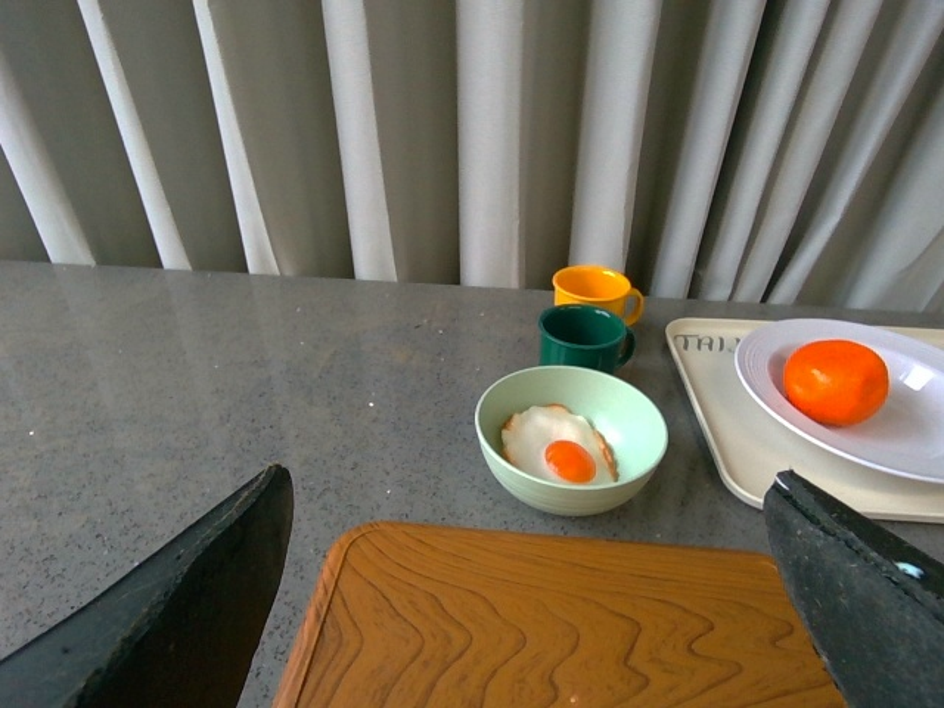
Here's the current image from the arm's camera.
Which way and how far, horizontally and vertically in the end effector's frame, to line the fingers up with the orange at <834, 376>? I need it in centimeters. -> right 27cm, down 17cm
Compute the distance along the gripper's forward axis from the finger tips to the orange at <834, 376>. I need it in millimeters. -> 310mm
